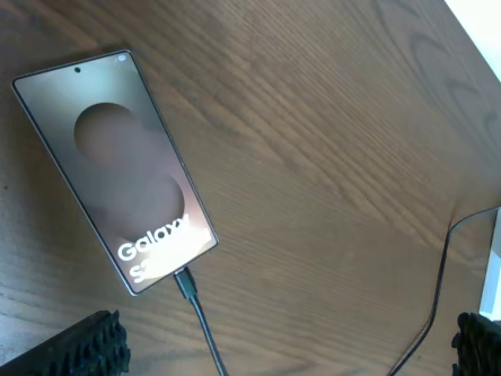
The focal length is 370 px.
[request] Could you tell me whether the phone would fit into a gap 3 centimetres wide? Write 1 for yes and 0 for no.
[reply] 0
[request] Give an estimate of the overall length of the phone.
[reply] 15.9 centimetres
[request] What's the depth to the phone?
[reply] 24.2 centimetres
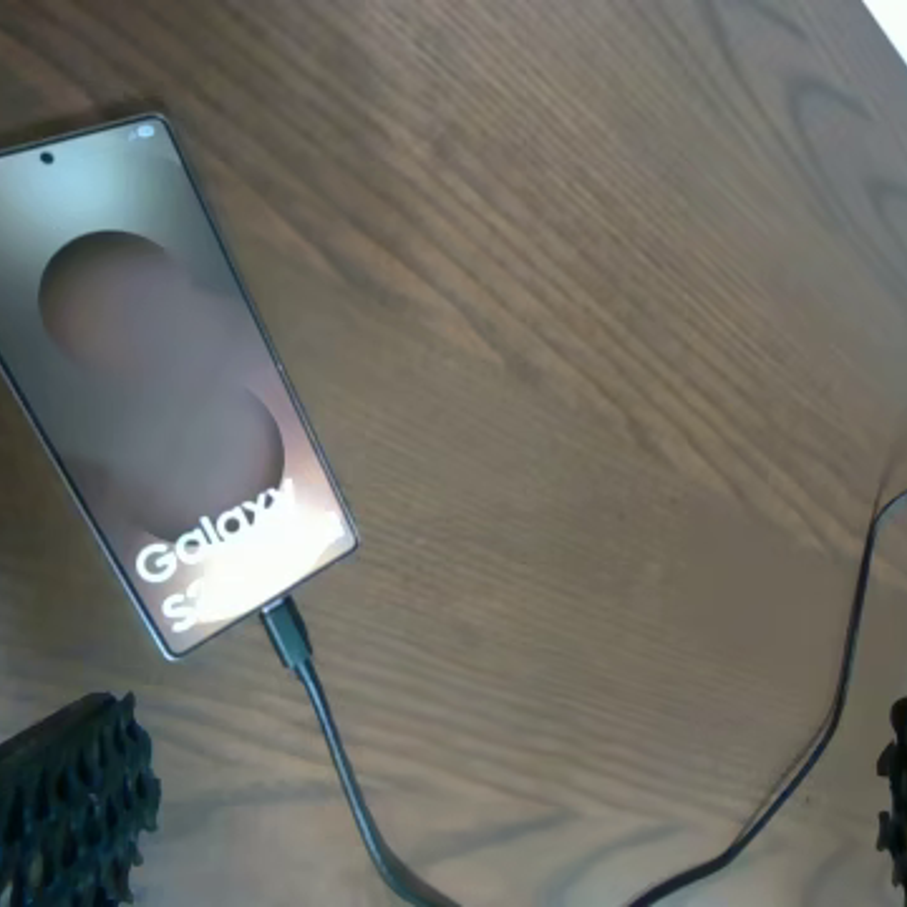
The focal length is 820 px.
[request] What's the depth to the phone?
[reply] 24.1 centimetres
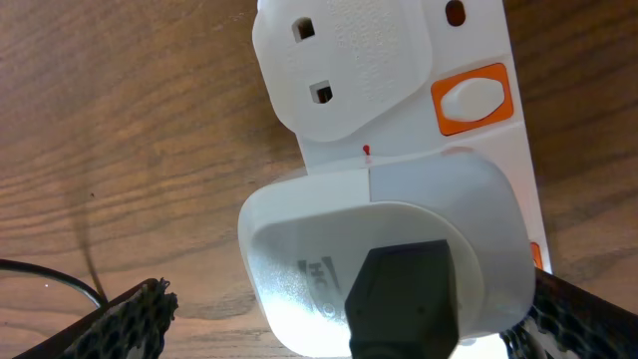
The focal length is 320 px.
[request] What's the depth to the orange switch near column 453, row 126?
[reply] 9.0 centimetres
